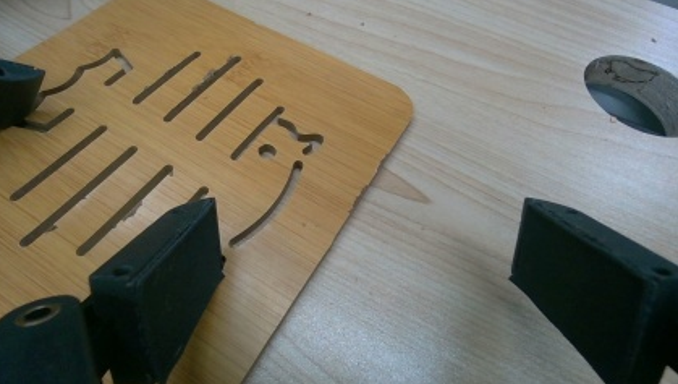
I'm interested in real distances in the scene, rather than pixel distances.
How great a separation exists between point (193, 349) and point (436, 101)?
122mm

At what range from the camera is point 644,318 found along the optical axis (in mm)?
57

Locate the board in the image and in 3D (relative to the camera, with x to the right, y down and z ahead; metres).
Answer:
(196, 112), at (-0.052, -0.029, 0.127)

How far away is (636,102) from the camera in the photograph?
0.160 metres

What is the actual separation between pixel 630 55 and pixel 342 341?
191 millimetres

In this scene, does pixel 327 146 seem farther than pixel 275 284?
Yes

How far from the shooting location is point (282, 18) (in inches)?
6.43

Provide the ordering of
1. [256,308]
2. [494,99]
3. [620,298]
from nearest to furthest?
1. [620,298]
2. [256,308]
3. [494,99]

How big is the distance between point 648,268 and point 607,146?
10.2cm

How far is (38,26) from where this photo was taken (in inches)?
5.83

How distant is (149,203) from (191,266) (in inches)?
1.91

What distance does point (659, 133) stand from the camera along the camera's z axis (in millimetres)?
149

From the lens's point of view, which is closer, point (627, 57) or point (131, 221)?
point (131, 221)

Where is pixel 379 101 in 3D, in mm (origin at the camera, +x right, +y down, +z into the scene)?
(16, -35, 137)

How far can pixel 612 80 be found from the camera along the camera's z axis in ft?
0.544

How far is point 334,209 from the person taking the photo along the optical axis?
111 millimetres

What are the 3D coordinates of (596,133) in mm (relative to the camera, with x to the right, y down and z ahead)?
(105, -24, 142)

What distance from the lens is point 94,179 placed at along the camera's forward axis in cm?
11.0
